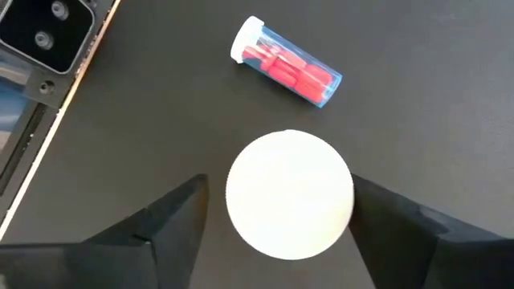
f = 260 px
Tell me how wide the round cap at (290, 181) is. I need it in inches. A rough figure will do. Tell me briefly.

Approximately 2 inches.

The round cap at (290, 181) — depth, in inches? A rough figure will do. Tell me briefly.

It's 4 inches away.

Give the depth of the white cap at (250, 31) relative to the camera. I need it in inches. A rough figure will do. Tell me briefly.

Looks like 6 inches.

Say how far the white cap at (250, 31) is from the round cap at (290, 181). I need it in inches. A rough figure will do. Tell me briefly.

That's roughly 4 inches.

